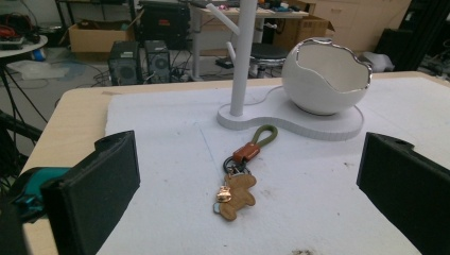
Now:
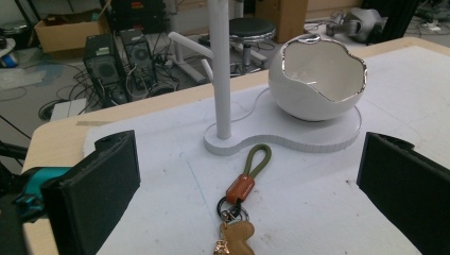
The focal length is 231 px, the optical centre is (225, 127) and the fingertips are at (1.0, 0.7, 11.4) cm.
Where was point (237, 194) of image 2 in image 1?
[243, 155]
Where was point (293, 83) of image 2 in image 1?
[304, 73]
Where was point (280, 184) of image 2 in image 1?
[283, 156]
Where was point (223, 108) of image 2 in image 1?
[239, 89]
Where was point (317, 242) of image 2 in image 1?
[313, 203]
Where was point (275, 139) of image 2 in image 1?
[282, 123]
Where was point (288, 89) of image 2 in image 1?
[299, 83]
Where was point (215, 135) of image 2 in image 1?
[228, 112]
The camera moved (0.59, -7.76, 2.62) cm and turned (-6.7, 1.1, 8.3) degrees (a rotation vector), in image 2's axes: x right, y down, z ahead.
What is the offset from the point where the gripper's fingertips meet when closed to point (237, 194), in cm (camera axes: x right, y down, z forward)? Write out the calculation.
In image 1: (243, 155)
Lens distortion: small
With the camera's turn undone = (243, 155) rotated by (6.7, -1.1, -8.3) degrees = (240, 125)
Shift in y = 125 - 194 = -69 px
Pixels from centre = 125 - 127 = -2 px
Depth = (focal length * move down - pixels from centre * move ahead) / shift = (231 * (-7.76) - (-2) * 2.62) / (-69) = (-1792.56 - (-5.24)) / (-69) = -1787.32 / (-69) = 25.9 cm
Right of the camera = (x - centre x) * depth / focal length = (237 - 225) * 25.9 / 231 = 1.3 cm
Down from the camera = (y - centre y) * depth / focal length = (194 - 127) * 25.9 / 231 = 7.5 cm
Offset = (right, down, depth) - fingertips = (1.3, 7.5, 25.9) - (1.0, 0.7, 11.4) = (0.3, 6.8, 14.5) cm
If I closed now, would that point be between the fingertips? no
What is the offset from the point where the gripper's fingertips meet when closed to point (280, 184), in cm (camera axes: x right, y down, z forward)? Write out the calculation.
In image 1: (283, 156)
Lens distortion: small
With the camera's turn undone = (283, 156) rotated by (6.7, -1.1, -8.3) degrees = (280, 121)
Shift in y = 121 - 184 = -63 px
Pixels from centre = 121 - 127 = -6 px
Depth = (focal length * move down - pixels from centre * move ahead) / shift = (231 * (-7.76) - (-6) * 2.62) / (-63) = (-1792.56 - (-15.72)) / (-63) = -1776.84 / (-63) = 28.2 cm
Right of the camera = (x - centre x) * depth / focal length = (280 - 225) * 28.2 / 231 = 6.7 cm
Down from the camera = (y - centre y) * depth / focal length = (184 - 127) * 28.2 / 231 = 7.0 cm
Offset = (right, down, depth) - fingertips = (6.7, 7.0, 28.2) - (1.0, 0.7, 11.4) = (5.7, 6.3, 16.8) cm
If I closed now, would that point be between the fingertips? no
